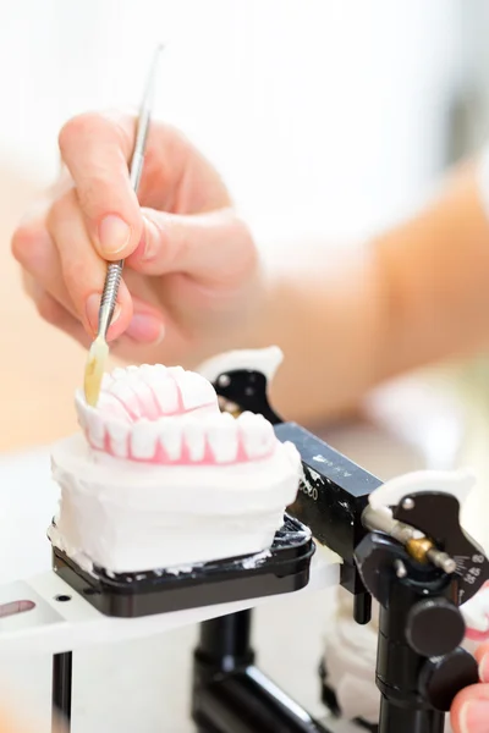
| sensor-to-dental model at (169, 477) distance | 512 mm |
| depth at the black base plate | 522 mm |
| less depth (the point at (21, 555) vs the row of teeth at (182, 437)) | The row of teeth at (182, 437) |
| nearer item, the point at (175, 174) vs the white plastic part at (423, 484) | The white plastic part at (423, 484) |
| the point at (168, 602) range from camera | 519 mm |
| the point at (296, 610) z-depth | 767 mm |
